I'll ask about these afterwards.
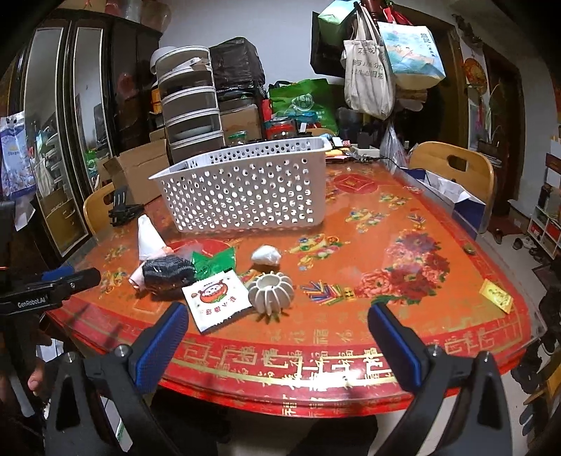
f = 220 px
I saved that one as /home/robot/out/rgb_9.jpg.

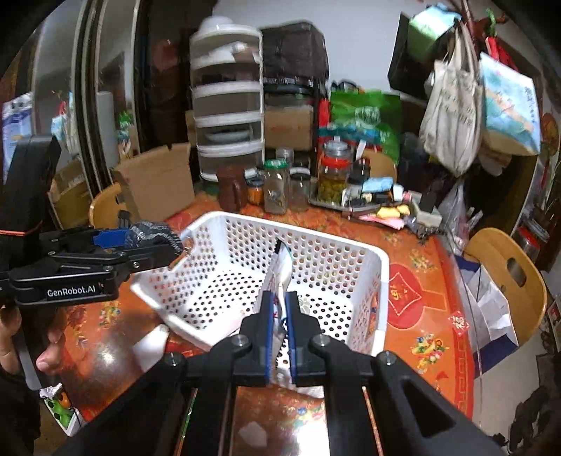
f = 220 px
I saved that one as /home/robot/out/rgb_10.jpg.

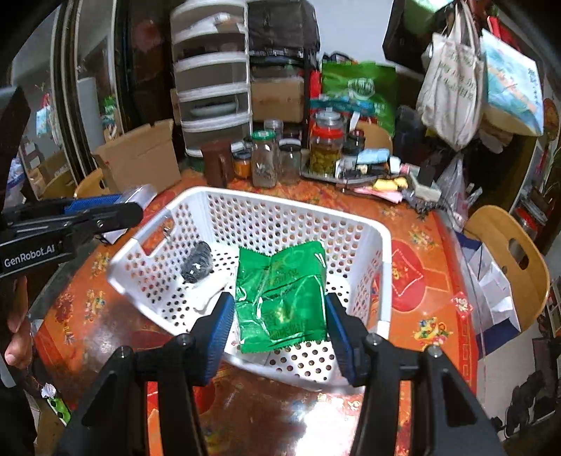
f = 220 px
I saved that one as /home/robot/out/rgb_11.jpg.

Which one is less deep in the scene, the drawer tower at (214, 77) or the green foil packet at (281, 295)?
the green foil packet
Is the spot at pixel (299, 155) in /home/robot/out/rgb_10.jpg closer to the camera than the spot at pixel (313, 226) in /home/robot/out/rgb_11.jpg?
no
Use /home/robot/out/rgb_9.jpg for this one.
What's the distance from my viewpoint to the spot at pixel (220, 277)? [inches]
9.6 in
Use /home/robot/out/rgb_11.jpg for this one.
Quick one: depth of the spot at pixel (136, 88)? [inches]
27.1 in
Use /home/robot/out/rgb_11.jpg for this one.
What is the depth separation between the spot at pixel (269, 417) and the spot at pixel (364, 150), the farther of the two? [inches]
16.3 in
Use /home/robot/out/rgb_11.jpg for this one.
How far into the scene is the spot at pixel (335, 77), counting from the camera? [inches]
32.0 in
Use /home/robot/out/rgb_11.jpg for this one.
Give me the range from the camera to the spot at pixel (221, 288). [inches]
12.8 in
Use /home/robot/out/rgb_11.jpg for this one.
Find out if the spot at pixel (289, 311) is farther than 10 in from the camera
no
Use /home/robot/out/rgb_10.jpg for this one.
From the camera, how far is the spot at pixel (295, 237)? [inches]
13.5 in
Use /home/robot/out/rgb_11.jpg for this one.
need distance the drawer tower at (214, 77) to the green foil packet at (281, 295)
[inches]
24.4 in
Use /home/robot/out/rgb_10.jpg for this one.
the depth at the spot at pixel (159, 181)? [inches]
21.1 in
